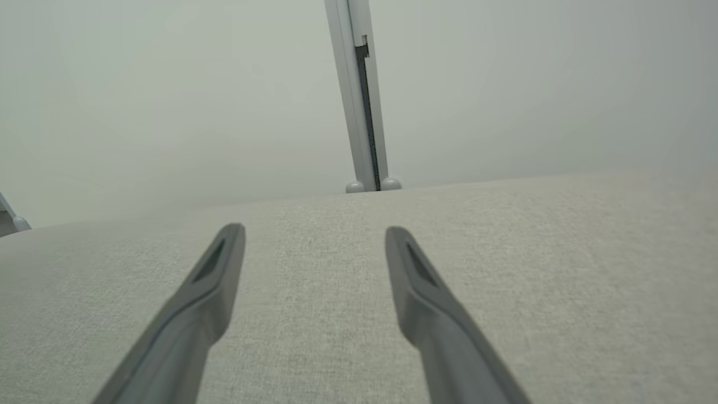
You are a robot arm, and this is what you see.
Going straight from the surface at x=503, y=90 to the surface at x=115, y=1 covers 0.702 metres.
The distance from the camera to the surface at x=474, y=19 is 0.569 metres.
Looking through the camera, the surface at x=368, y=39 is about 0.601 metres away.
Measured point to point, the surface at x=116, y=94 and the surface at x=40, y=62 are 0.182 metres apart.
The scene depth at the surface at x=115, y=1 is 0.612 metres.
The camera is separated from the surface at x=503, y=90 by 0.612 metres.
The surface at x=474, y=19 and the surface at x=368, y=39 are 0.163 metres apart.
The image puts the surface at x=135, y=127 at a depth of 0.725 metres.
